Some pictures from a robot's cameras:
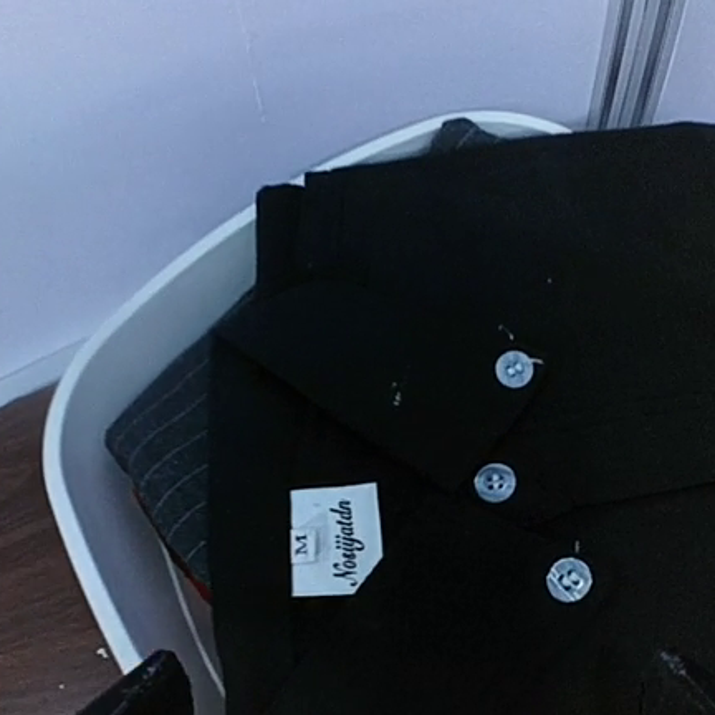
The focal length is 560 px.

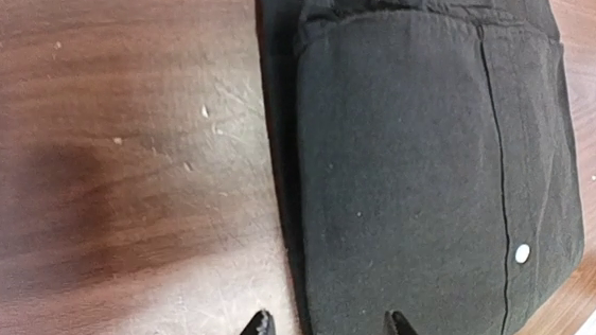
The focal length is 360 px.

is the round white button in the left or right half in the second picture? right
